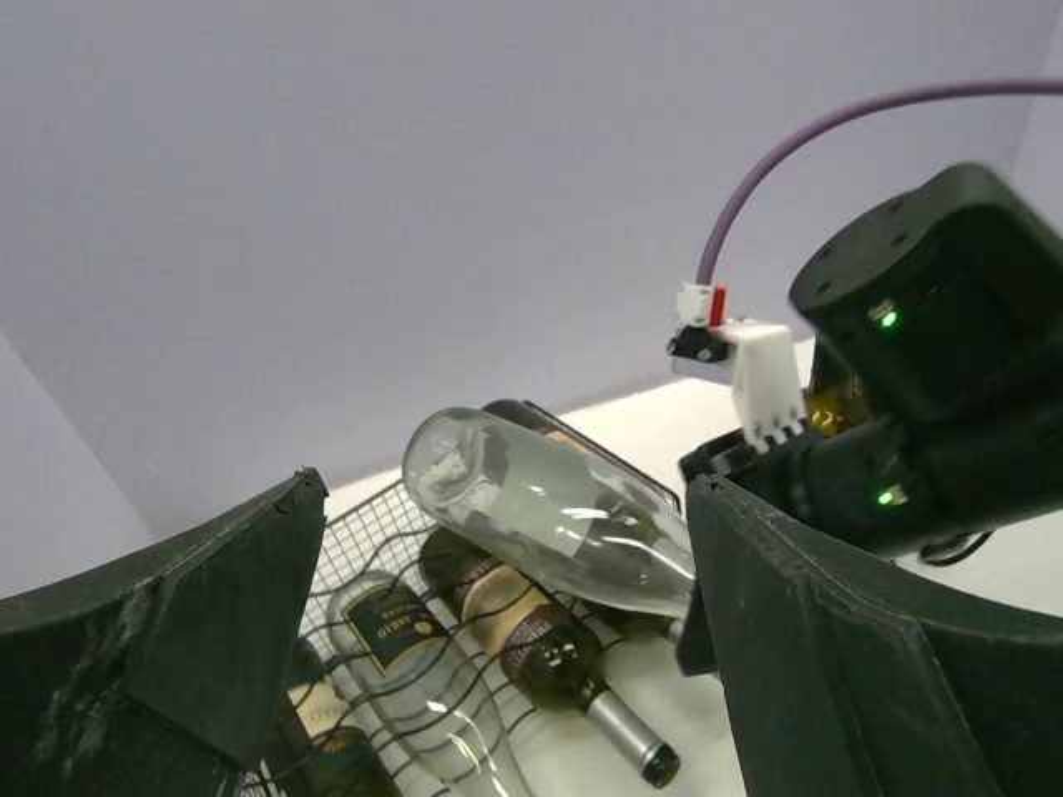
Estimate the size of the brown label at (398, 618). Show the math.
Real size: about 5.8 cm
Opposite edges: (361, 643), (423, 603)
Size in pixels = sqrt((423 - 361)^2 + (643 - 603)^2) = 74 px
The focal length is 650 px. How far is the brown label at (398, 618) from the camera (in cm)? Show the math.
Depth = focal length * real size / size in pixels = 650 * 5.8 / 74 = 50.9 cm
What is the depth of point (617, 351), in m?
0.84
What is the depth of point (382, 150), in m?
0.63
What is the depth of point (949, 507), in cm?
23.7
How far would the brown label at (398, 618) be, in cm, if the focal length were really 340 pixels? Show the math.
Depth = focal length * real size / size in pixels = 340 * 5.8 / 74 = 26.6 cm
